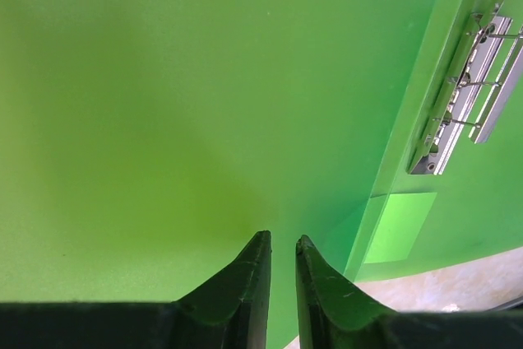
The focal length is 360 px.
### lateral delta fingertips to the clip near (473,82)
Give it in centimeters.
Should be 11 cm right.

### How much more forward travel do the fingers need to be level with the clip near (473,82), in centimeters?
About 10 cm, forward only.

